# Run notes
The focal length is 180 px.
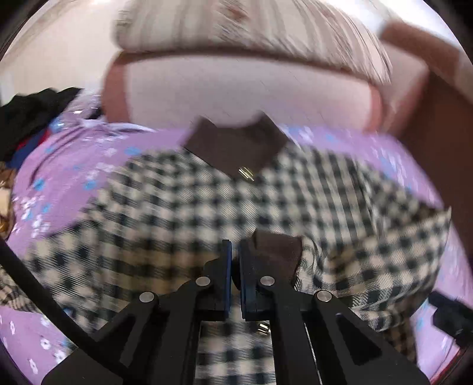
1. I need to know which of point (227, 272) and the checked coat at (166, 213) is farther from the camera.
the checked coat at (166, 213)
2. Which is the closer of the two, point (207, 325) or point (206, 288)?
point (206, 288)
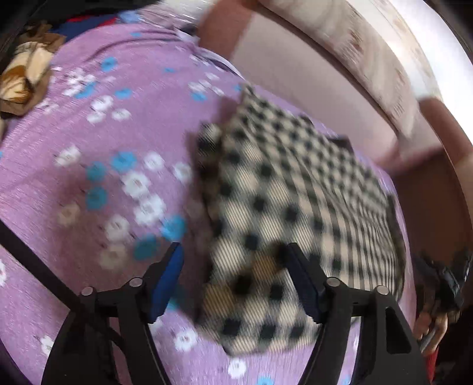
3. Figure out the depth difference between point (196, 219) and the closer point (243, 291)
51 mm
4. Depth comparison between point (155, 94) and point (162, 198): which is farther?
point (155, 94)
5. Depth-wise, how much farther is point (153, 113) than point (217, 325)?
87 mm
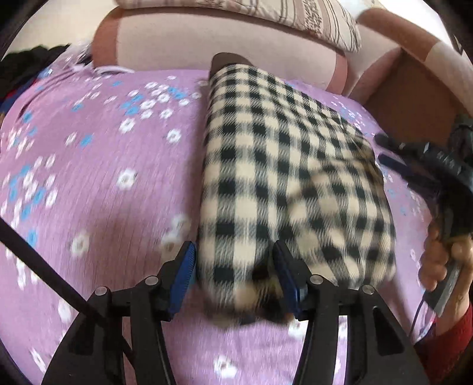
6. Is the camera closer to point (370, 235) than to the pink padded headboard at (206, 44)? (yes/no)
yes
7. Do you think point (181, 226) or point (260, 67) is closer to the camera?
point (181, 226)
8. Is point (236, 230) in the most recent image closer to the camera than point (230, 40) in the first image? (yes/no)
yes
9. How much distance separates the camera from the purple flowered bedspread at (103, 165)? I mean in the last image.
170 mm
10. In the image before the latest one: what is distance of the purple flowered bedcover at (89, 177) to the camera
122 mm
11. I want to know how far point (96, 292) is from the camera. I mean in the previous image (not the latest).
60 mm
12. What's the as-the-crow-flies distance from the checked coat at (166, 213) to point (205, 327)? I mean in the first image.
129 mm
